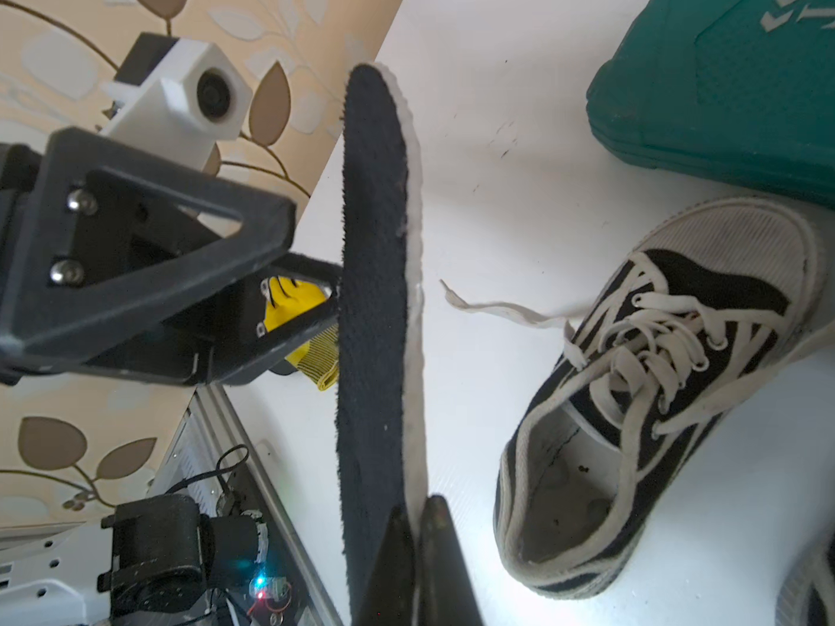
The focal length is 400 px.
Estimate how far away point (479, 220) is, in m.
0.374
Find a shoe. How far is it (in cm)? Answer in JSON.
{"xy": [701, 310], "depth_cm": 20.5}
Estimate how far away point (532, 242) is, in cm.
33.1
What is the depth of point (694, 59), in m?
0.240
